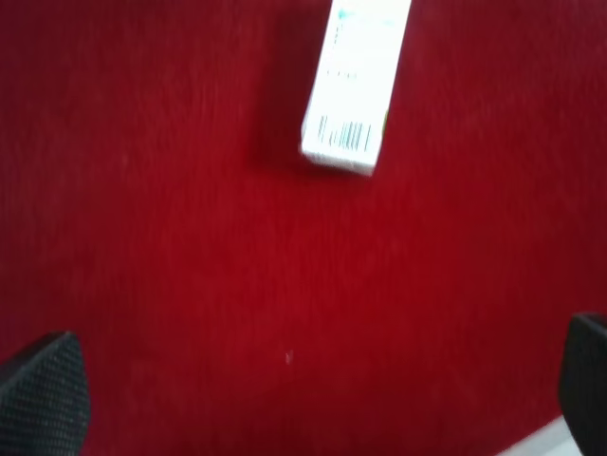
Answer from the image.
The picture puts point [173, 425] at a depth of 375 millimeters.
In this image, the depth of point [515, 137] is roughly 366 millimeters.
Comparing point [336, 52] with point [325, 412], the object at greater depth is point [325, 412].
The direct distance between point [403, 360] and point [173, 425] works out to 153 millimeters.
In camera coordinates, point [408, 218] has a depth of 368 millimeters.
